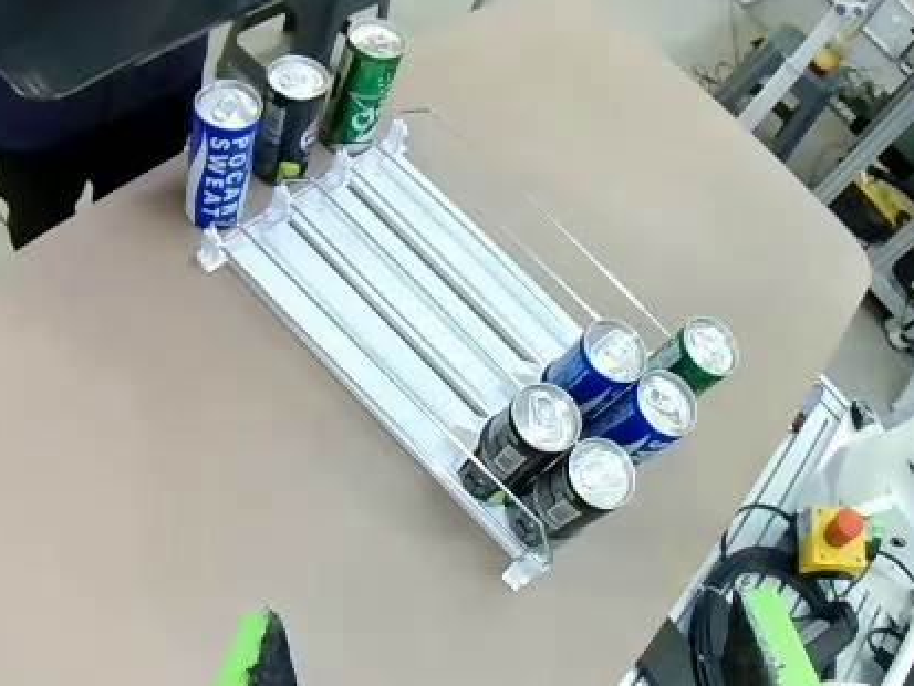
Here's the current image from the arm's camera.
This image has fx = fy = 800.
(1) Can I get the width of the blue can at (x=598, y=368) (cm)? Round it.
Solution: That'd be about 7 centimetres.
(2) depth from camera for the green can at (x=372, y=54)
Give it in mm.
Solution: Approximately 630 millimetres.
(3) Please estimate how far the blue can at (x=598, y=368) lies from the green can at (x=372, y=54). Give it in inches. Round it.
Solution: Somewhere around 13 inches.
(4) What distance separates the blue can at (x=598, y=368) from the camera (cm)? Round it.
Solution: Approximately 55 centimetres.
